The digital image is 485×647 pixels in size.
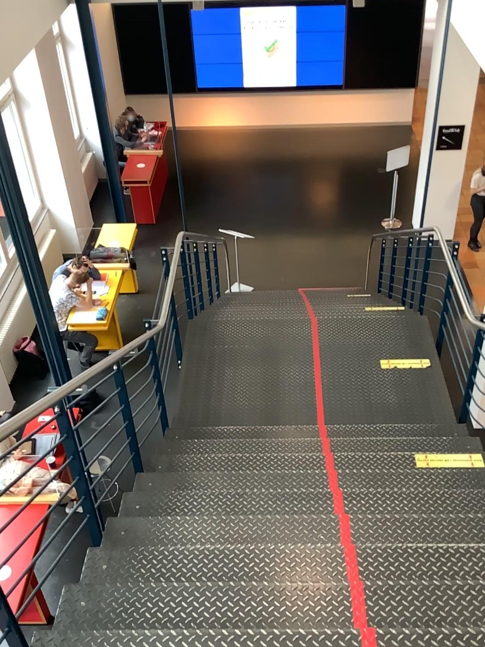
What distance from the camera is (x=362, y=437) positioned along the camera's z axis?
457 centimetres

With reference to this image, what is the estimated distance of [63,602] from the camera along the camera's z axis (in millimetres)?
2654

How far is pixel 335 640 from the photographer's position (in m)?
2.36

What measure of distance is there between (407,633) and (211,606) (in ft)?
2.34

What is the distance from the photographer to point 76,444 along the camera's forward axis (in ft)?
10.4

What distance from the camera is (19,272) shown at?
2.84 m

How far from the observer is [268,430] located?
189 inches

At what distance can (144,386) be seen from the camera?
174 inches

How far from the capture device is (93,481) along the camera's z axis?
3367 mm

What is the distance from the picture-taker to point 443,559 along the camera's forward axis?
2.92 metres

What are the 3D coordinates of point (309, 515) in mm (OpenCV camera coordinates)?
(321, 924, 3404)

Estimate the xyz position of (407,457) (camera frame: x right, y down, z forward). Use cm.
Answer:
(98, 81, 422)

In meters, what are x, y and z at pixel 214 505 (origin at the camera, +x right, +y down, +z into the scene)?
(-0.14, 0.91, 3.57)
